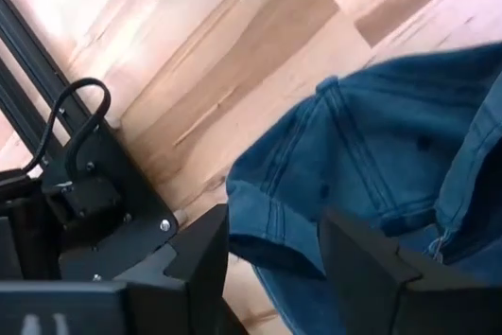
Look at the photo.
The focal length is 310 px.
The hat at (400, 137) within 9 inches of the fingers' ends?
yes
